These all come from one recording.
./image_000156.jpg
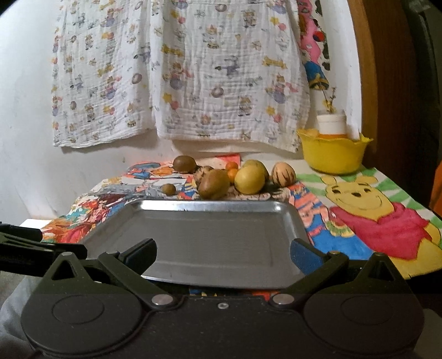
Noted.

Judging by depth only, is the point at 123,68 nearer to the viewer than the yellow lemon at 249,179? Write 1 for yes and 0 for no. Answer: 0
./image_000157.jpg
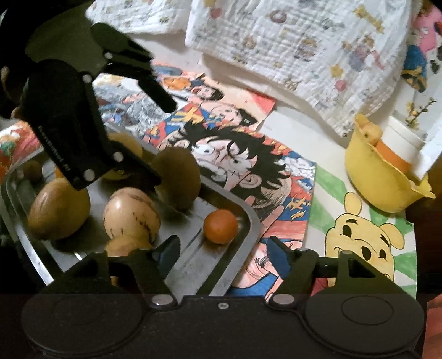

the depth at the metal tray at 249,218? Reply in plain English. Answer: Looks like 22.1 cm.
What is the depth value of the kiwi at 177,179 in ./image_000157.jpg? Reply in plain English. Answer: The camera is 19.2 cm from the kiwi at 177,179 in ./image_000157.jpg.
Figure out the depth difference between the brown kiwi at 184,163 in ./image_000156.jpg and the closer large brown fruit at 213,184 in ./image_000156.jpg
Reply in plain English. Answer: by 17.2 cm
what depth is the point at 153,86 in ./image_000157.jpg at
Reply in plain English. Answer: That's 18.1 cm.
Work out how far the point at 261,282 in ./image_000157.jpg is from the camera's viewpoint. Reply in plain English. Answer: About 17.1 cm from the camera.
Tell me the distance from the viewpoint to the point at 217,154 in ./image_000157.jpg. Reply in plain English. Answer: It's about 30.0 cm away.
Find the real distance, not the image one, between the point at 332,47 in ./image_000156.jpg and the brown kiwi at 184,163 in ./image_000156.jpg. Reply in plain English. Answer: 61.4 cm
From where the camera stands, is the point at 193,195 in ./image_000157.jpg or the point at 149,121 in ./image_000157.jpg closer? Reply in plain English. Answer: The point at 193,195 in ./image_000157.jpg sits closer.
